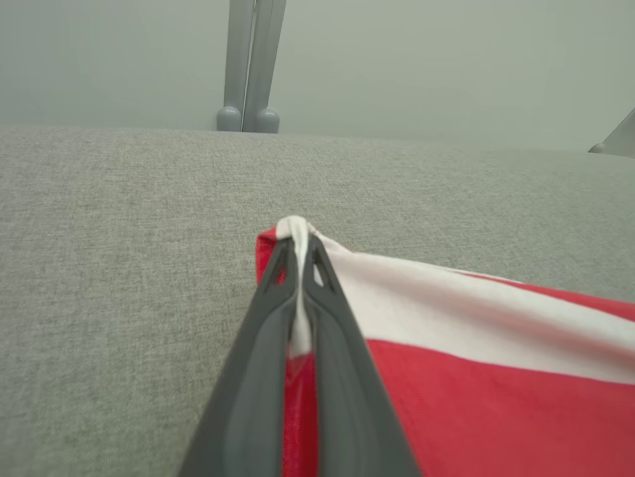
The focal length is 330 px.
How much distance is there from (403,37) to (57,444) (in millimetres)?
605

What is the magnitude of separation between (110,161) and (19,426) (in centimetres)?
13.6

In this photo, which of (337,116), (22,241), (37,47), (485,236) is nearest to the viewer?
(22,241)

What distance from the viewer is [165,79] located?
440 mm

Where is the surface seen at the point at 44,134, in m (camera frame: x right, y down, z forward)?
(-0.168, -0.064, 0.179)

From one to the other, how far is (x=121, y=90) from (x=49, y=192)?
37.8 centimetres

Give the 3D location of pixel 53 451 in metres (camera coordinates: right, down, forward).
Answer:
(-0.072, 0.059, 0.082)

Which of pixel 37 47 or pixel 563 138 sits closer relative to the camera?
pixel 37 47

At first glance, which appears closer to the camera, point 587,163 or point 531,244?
point 531,244

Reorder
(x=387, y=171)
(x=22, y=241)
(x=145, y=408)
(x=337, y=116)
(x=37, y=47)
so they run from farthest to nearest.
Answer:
(x=337, y=116) > (x=37, y=47) > (x=387, y=171) > (x=22, y=241) > (x=145, y=408)

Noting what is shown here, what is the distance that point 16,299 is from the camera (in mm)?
105

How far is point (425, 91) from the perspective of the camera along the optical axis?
1.964 feet

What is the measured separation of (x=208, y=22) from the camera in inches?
16.02

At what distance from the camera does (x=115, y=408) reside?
9.3 cm

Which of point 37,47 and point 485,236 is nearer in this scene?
point 485,236

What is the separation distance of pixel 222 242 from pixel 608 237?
275 mm

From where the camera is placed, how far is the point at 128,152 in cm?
18.3

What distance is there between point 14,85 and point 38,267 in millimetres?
453

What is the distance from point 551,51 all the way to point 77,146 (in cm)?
79.3

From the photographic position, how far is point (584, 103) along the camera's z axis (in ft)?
2.495

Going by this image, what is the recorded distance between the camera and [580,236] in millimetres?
236

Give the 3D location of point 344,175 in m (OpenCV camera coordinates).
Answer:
(0.018, -0.043, 0.220)

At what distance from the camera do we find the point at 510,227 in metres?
0.219
